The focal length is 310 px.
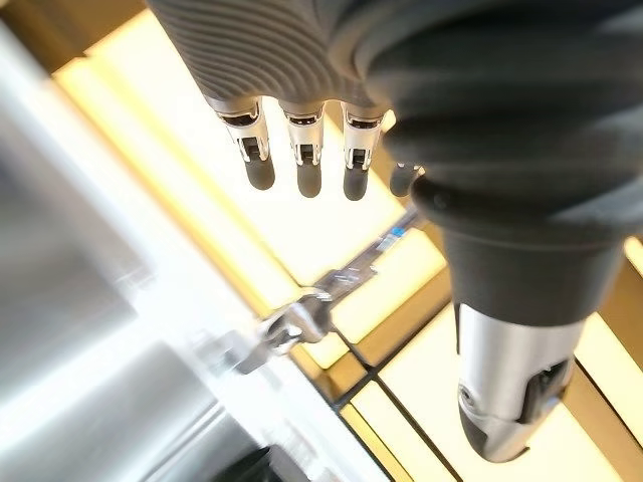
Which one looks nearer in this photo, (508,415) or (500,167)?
(500,167)

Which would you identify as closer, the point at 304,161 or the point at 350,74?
the point at 350,74

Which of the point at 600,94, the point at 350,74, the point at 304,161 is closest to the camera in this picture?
the point at 600,94

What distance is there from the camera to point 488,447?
0.097m

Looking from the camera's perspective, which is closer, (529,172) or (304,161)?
(529,172)

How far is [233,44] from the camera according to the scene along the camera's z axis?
7.5cm

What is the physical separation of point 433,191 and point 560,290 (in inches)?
1.22

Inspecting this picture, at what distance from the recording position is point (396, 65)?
0.179ft

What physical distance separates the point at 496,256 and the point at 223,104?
9.7 cm

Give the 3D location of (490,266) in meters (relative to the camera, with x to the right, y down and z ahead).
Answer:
(0.033, 0.002, 0.065)

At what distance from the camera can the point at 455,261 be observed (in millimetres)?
72

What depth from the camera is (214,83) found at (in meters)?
0.095

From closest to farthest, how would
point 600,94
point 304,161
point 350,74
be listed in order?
point 600,94 → point 350,74 → point 304,161

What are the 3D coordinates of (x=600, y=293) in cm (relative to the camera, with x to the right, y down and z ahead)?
(5.4, 0.7, 6.3)

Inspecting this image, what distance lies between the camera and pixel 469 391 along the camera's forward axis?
0.296 feet

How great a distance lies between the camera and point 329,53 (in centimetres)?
6.4

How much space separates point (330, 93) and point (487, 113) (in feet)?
0.169

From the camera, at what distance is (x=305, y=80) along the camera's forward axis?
85 millimetres

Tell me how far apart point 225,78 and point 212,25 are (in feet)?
0.070

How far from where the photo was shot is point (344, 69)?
0.065 m

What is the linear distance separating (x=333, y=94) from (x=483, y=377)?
0.087 metres

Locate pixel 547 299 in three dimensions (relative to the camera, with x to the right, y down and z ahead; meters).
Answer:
(0.043, 0.008, 0.063)
